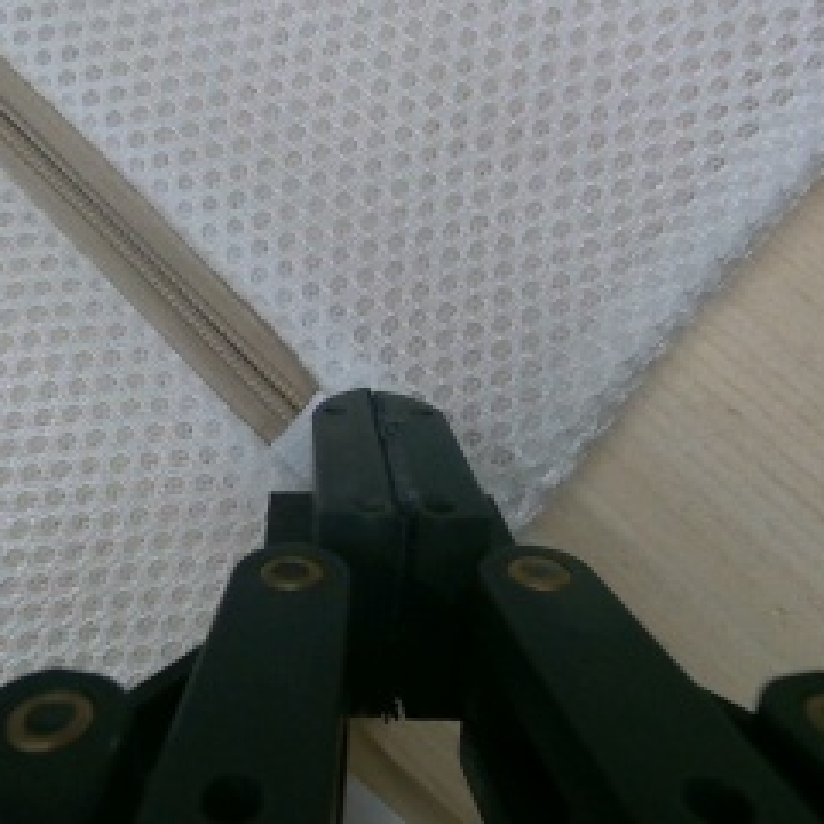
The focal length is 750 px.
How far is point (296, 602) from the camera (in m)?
0.063
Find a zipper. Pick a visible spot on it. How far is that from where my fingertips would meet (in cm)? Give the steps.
Where the fingertips would meet: at (366, 455), depth ≈ 11.2 cm
Zipper: at (166, 279), depth ≈ 11.8 cm
Forward = object depth - fingertip depth = 11.8 - 11.2 = 0.6 cm
Right of the fingertips ≈ -3.1 cm
Down from the fingertips ≈ -2.7 cm
Total distance = √(forward² + right² + down²) = √(0.6² + (-3.1)² + (-2.7)²) = 4.2 cm
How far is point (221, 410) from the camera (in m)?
0.115
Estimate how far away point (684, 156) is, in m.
0.110
